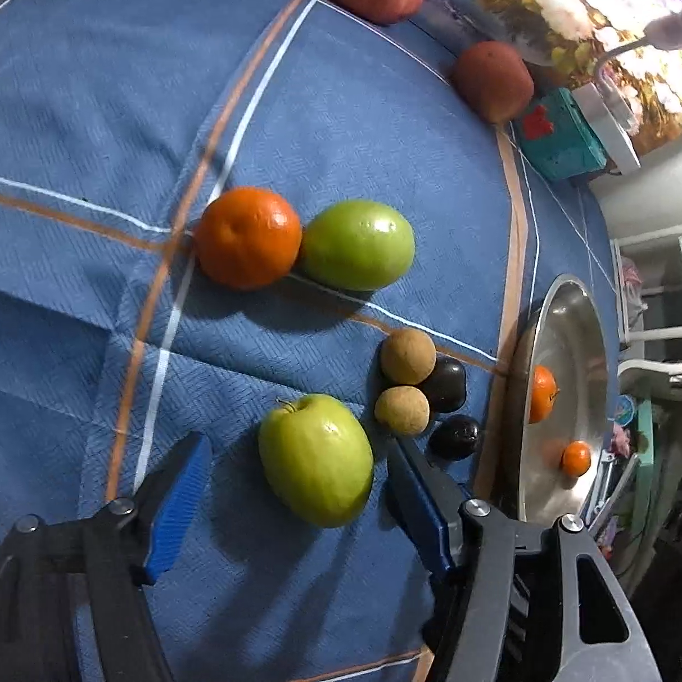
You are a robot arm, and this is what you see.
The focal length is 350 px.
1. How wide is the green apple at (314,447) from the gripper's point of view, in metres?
Measured across, the green apple at (314,447) comes to 0.037 metres.
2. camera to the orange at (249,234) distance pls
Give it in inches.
The orange at (249,234) sits 4.1 inches from the camera.
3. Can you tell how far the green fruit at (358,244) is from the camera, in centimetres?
The green fruit at (358,244) appears at a camera distance of 11.5 centimetres.
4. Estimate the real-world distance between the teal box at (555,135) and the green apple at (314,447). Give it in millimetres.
The distance separating the teal box at (555,135) and the green apple at (314,447) is roughly 367 millimetres.
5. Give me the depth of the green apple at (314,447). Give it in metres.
From where the picture was taken, the green apple at (314,447) is about 0.105 metres away.
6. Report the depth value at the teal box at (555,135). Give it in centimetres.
The distance from the camera to the teal box at (555,135) is 22.1 centimetres.
